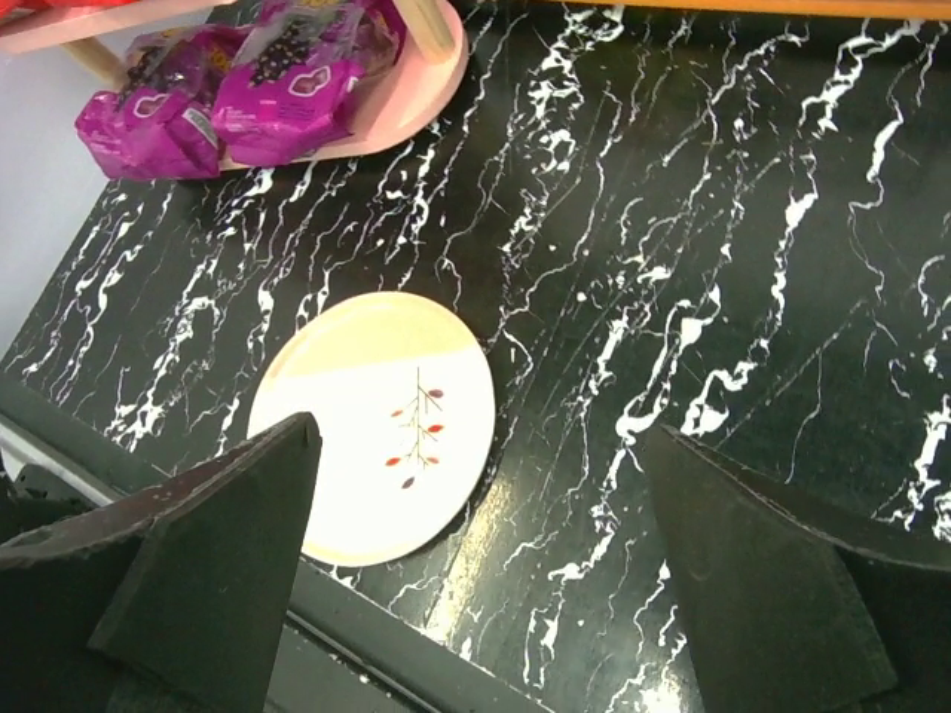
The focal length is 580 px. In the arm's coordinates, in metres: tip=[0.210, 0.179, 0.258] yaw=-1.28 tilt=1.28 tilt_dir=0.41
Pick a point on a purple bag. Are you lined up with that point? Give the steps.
Purple bag: at (286, 103)
Where the gripper would land if lowered straight down: (622, 532)
Error right in the picture ≈ -0.226 m
Error up in the picture ≈ 0.341 m
Picture right, in the arm's axes = (cos(yaw), sin(yaw)) = (cos(-1.28), sin(-1.28)) = (0.287, -0.958)
Picture up, in the arm's axes = (-sin(yaw), cos(yaw)) = (0.958, 0.287)
Move = error right × picture right + error up × picture up = -0.226 × (0.287, -0.958) + 0.341 × (0.958, 0.287) = (0.262, 0.314) m
Goal = tip + move = (0.210, 0.179) + (0.262, 0.314) = (0.472, 0.493) m
Length of the move = √(0.262² + 0.314²) = 0.409 m
Lined up (within 0.02 m)? 0.409 ≥ 0.02, so no
